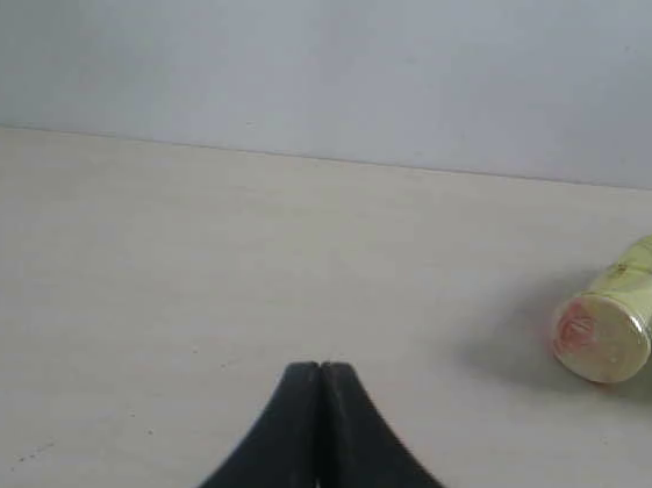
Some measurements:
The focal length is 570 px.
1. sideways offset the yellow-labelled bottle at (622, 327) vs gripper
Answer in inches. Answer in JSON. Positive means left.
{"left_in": -7.7}
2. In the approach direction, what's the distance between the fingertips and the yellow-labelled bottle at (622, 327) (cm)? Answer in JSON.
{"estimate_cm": 23.4}
